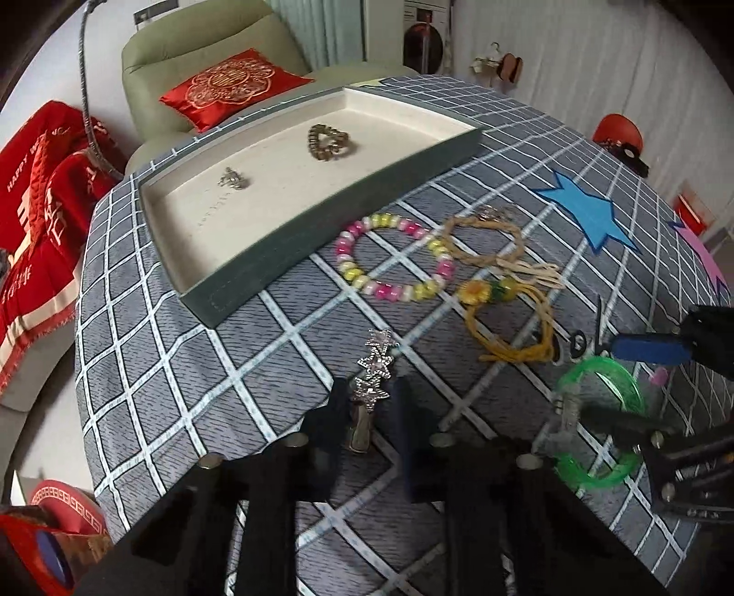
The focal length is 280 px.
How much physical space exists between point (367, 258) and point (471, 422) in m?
0.11

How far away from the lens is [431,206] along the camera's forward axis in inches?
7.75

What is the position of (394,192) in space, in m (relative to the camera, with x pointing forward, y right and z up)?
(0.193, 0.018, 0.088)

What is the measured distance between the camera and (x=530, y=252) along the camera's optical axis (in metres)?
0.17

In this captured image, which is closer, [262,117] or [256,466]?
[256,466]

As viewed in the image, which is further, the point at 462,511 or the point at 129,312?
the point at 129,312

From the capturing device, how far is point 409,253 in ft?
0.57

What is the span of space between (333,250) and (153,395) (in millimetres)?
147

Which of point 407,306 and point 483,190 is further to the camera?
point 483,190

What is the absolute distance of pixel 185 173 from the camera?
0.756ft

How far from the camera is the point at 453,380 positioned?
0.431ft

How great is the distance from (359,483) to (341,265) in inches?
4.61

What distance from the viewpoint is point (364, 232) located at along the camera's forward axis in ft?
0.60

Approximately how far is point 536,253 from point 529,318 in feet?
0.20

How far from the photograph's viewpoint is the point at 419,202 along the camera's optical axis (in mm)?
200

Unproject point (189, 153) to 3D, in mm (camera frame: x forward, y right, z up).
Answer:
(221, -193, 171)

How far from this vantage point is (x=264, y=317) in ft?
0.50

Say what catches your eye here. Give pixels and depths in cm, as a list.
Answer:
- silver star hair clip [374,374]: 13.2 cm
